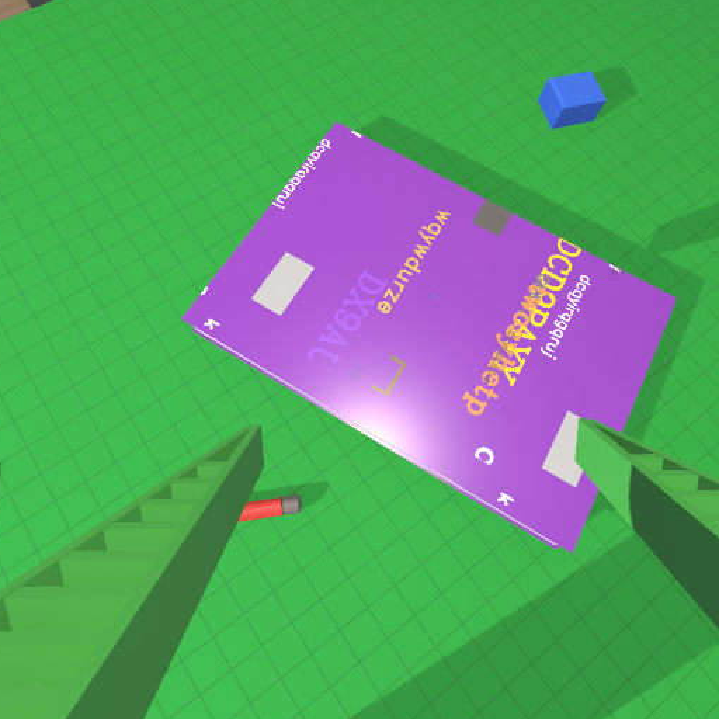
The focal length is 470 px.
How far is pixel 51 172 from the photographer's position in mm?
274

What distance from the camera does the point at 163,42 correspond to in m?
0.305

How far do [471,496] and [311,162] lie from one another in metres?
0.198

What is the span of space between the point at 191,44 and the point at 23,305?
0.651 feet

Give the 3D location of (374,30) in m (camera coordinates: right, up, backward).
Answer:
(0.011, 0.225, -0.314)

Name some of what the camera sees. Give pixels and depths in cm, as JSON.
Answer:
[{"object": "block", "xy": [572, 100], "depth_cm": 27.6}, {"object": "book", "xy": [438, 327], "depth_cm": 23.4}]

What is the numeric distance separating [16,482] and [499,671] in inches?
9.39

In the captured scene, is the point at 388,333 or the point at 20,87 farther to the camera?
the point at 20,87

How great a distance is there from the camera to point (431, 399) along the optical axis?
0.223m

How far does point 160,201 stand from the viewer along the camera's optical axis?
0.888 feet

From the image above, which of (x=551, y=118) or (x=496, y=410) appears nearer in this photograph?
(x=496, y=410)

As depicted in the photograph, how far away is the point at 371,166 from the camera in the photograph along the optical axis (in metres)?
0.261

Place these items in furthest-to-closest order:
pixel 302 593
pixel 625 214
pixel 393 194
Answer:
pixel 625 214, pixel 393 194, pixel 302 593

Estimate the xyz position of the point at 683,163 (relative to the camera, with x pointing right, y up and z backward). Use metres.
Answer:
(0.207, 0.125, -0.289)

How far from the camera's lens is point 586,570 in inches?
8.62

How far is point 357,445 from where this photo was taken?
233 mm

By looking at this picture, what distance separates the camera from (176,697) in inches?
7.94

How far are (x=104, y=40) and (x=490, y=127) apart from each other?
0.842 ft
